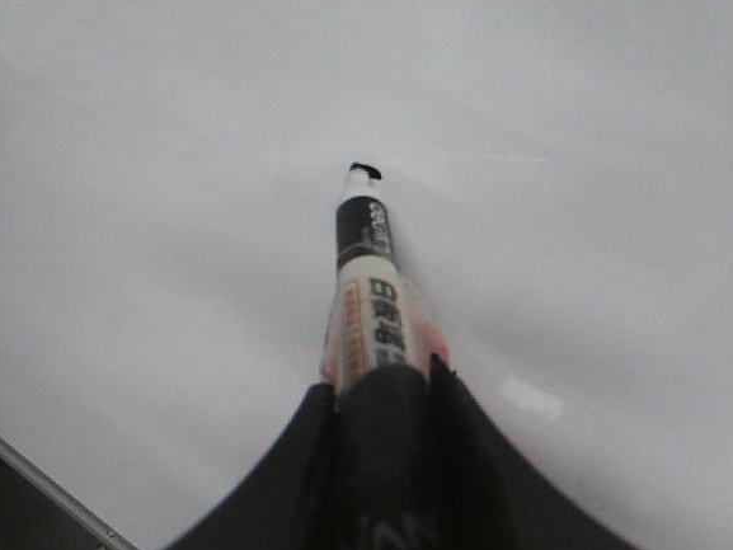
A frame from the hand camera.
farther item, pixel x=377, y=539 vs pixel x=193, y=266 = pixel x=193, y=266
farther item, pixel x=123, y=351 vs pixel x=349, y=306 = pixel x=123, y=351
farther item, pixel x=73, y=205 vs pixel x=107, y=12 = pixel x=73, y=205
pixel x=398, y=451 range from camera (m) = 0.09
